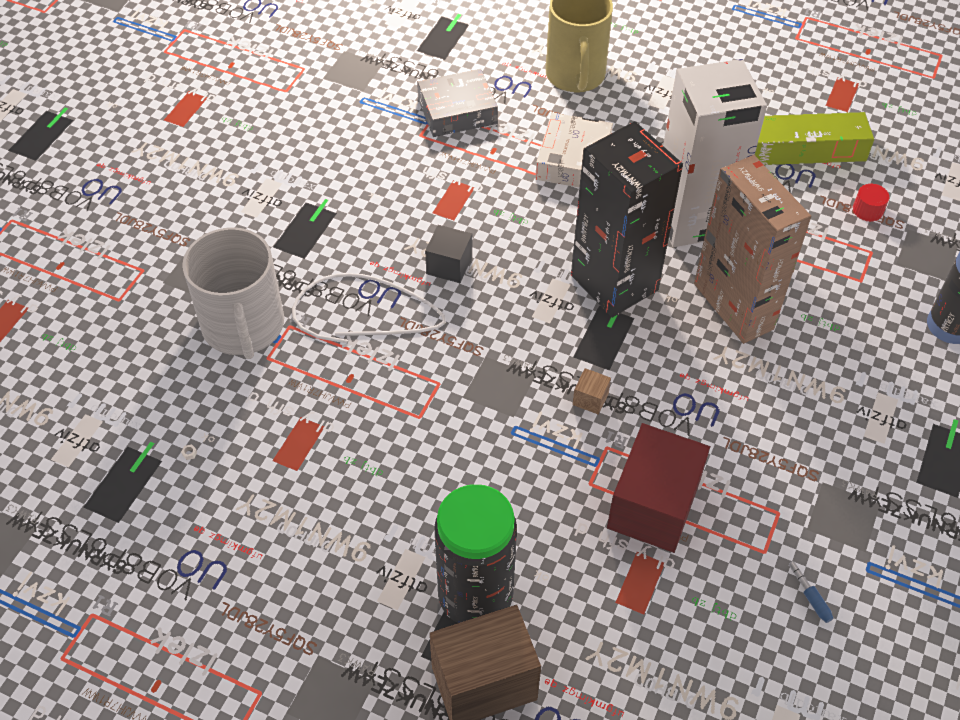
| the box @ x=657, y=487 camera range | 113 centimeters |
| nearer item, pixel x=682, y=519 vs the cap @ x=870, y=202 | Pixel x=682, y=519 |
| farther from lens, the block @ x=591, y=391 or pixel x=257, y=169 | Pixel x=257, y=169 |
